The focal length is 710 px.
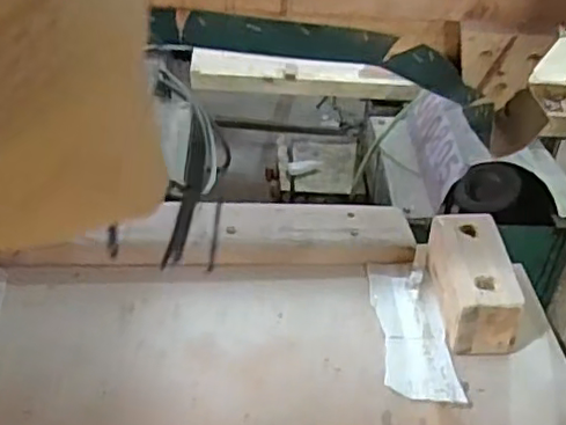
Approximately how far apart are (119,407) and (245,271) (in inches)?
8.30

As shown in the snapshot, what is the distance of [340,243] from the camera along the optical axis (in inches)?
32.36

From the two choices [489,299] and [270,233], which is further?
[270,233]

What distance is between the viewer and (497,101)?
56.1cm

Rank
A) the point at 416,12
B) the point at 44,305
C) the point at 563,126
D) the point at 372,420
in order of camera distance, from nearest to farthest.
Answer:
the point at 416,12 < the point at 372,420 < the point at 44,305 < the point at 563,126

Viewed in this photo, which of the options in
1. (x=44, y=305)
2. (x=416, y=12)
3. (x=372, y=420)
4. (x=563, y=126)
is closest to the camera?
(x=416, y=12)

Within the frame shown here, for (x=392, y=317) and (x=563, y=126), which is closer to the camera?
(x=392, y=317)

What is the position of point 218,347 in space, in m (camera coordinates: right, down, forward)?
(-0.066, 0.137, 0.719)

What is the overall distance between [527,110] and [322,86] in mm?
934

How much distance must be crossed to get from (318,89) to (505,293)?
86.9 centimetres

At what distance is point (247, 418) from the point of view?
0.66 meters

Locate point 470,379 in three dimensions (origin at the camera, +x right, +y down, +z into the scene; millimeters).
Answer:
(187, 167, 704)

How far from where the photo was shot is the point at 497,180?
3.815ft

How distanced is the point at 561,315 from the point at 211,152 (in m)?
0.81

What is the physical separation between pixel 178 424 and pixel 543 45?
445 mm

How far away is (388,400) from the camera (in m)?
0.68

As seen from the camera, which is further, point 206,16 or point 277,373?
point 277,373

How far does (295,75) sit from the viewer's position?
1469mm

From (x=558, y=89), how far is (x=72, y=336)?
3.688 ft

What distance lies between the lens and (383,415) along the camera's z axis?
2.185 ft

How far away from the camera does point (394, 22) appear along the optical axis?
0.47 meters

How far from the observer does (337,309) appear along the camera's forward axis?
0.77 metres

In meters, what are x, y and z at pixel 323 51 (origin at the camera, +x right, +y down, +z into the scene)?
(0.029, -0.117, 0.513)
